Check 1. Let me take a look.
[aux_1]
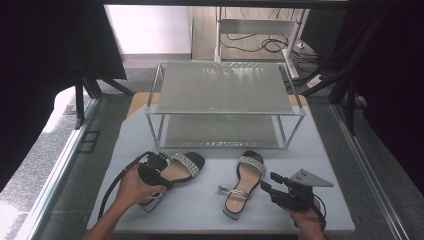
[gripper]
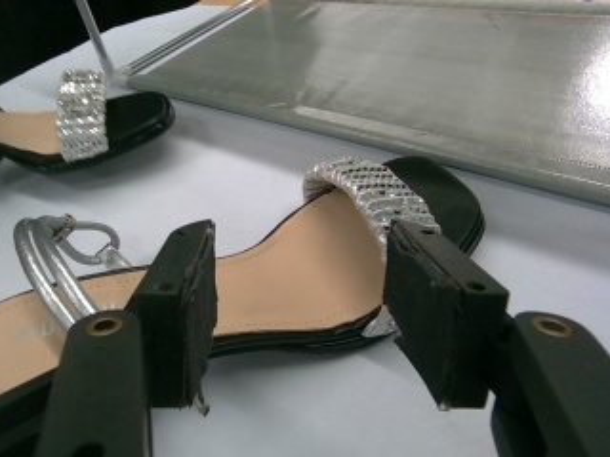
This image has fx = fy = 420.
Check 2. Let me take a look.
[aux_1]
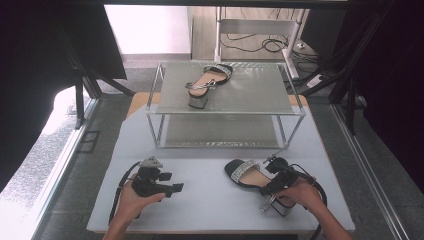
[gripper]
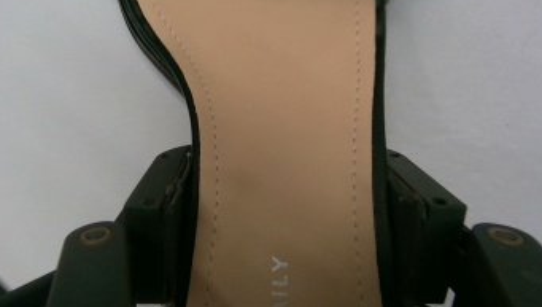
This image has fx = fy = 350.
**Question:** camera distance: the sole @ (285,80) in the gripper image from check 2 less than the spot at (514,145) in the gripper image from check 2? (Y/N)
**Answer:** Y.

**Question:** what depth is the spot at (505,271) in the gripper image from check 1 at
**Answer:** 0.207 meters.

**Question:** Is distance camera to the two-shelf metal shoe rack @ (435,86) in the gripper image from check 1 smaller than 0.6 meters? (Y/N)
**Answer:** Y.

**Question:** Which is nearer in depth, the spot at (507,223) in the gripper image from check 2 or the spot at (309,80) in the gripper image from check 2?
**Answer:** The spot at (309,80) in the gripper image from check 2.

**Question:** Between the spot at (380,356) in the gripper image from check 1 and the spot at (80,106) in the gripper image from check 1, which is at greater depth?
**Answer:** The spot at (80,106) in the gripper image from check 1.

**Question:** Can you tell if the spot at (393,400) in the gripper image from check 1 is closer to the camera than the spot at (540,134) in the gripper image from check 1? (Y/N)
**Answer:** Y.

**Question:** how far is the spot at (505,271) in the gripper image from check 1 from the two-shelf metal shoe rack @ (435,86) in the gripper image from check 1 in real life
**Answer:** 0.180 meters.

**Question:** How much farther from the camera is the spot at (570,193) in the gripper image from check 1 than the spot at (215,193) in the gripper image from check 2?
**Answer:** 0.157 meters.

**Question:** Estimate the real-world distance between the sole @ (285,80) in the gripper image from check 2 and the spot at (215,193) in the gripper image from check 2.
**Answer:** 0.031 meters.

